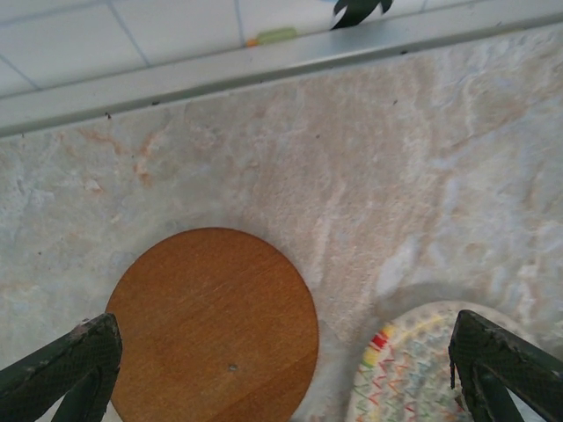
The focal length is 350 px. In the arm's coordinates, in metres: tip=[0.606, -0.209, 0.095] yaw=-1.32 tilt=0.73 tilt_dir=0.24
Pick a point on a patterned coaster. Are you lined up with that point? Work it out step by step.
Patterned coaster: pixel (401, 381)
Going straight down, the gripper lands at: (284, 318)
Error right in the picture ≈ 0.056 m
Error up in the picture ≈ -0.031 m
Picture right, in the arm's axes = (cos(yaw), sin(yaw)) = (cos(-1.32), sin(-1.32)) = (0.248, -0.969)
Picture up, in the arm's axes = (-sin(yaw), cos(yaw)) = (0.969, 0.248)
Move = error right × picture right + error up × picture up = 0.056 × (0.248, -0.969) + (-0.031) × (0.969, 0.248) = (-0.016, -0.062) m
Target = tip + move = (0.606, -0.209) + (-0.016, -0.062) = (0.590, -0.271) m
Length of the move = √((-0.016)² + (-0.062)²) = 0.064 m
Lined up (within 0.02 m)? 0.064 ≥ 0.02, so no
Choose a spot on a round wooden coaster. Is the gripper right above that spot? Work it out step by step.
Round wooden coaster: pixel (214, 309)
Going straight down, the gripper lands at: (284, 318)
Error right in the picture ≈ -0.035 m
Error up in the picture ≈ 0.004 m
Picture right, in the arm's axes = (cos(yaw), sin(yaw)) = (cos(-1.32), sin(-1.32)) = (0.248, -0.969)
Picture up, in the arm's axes = (-sin(yaw), cos(yaw)) = (0.969, 0.248)
Move = error right × picture right + error up × picture up = -0.035 × (0.248, -0.969) + 0.004 × (0.969, 0.248) = (-0.005, 0.035) m
Target = tip + move = (0.606, -0.209) + (-0.005, 0.035) = (0.601, -0.174) m
Length of the move = √((-0.005)² + 0.035²) = 0.035 m
Lined up (within 0.02 m)? 0.035 ≥ 0.02, so no
